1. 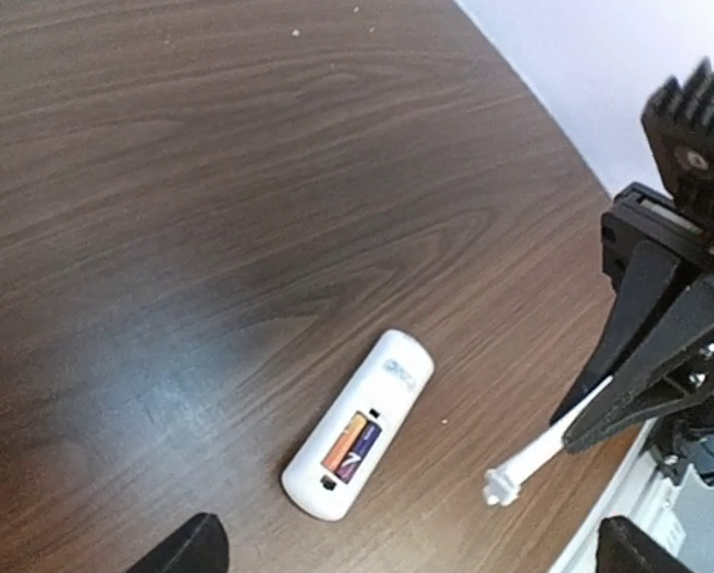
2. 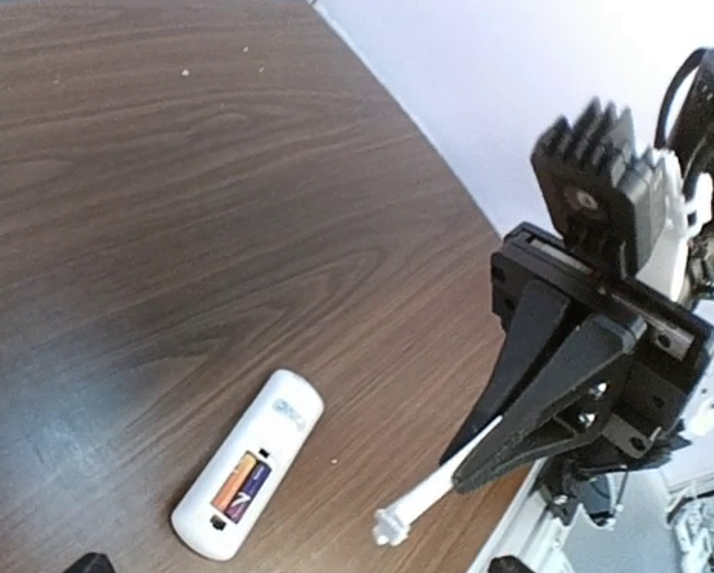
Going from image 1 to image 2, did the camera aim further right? Yes
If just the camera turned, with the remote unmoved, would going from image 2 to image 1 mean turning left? Yes
